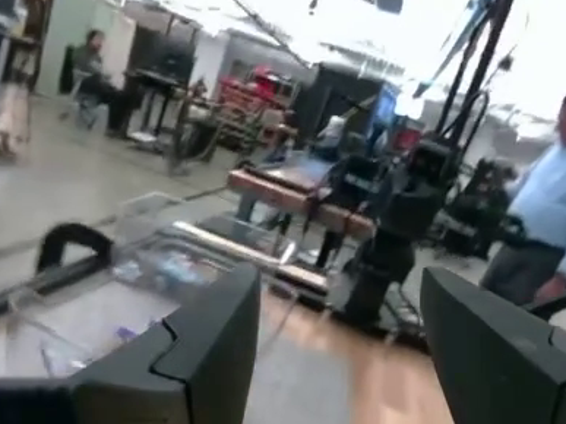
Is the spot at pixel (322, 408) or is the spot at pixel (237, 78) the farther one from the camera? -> the spot at pixel (237, 78)
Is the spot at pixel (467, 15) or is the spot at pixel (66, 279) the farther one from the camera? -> the spot at pixel (467, 15)
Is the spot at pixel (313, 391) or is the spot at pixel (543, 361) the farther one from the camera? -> the spot at pixel (313, 391)
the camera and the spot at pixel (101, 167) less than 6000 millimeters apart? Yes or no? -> yes
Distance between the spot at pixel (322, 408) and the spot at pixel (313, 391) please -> 30 millimeters
